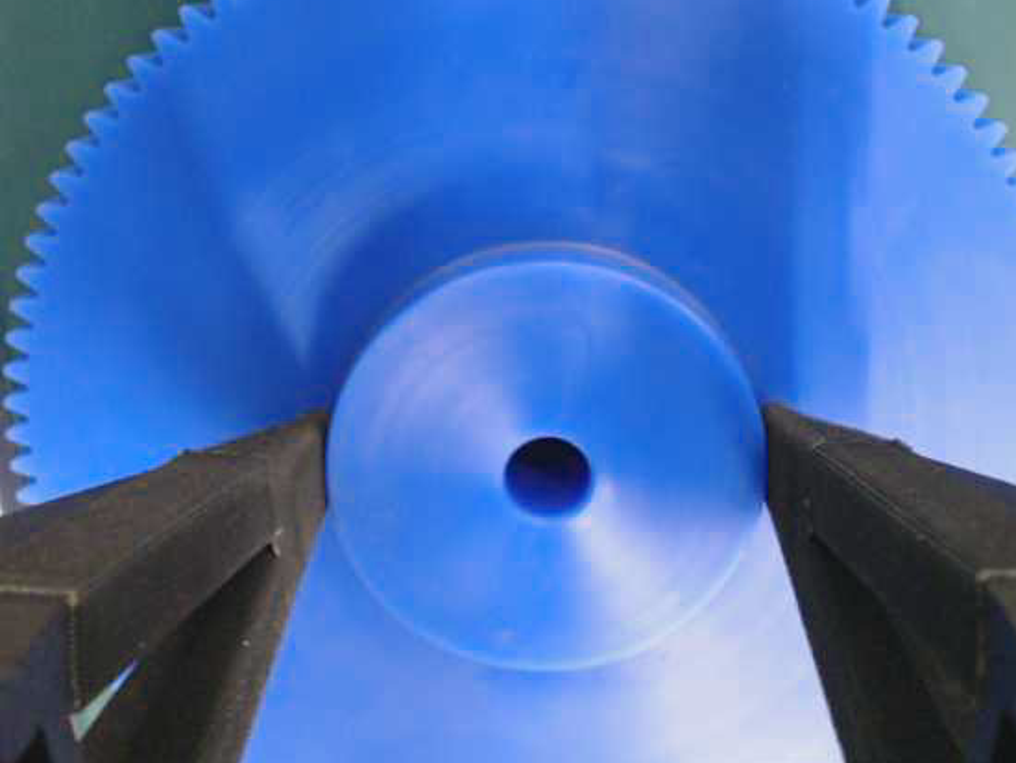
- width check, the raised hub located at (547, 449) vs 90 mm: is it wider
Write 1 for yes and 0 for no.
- 0
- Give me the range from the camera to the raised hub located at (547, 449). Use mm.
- 168 mm.
